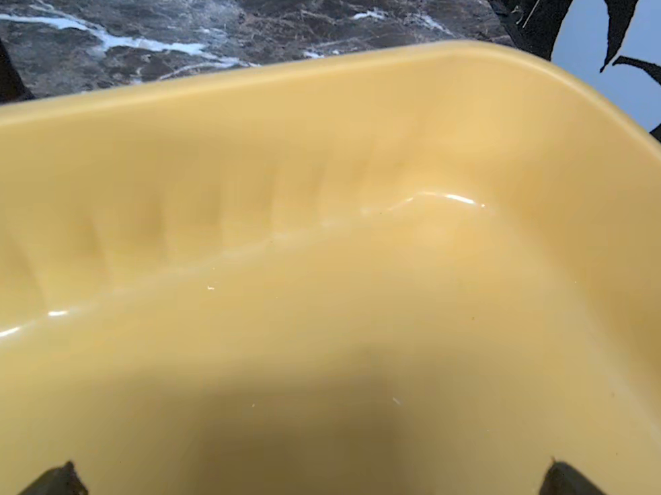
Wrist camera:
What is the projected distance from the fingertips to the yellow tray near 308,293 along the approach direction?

~87 mm

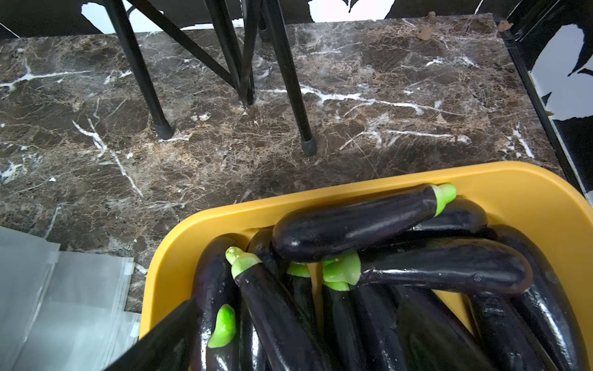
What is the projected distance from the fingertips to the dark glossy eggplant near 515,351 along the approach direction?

~31 mm

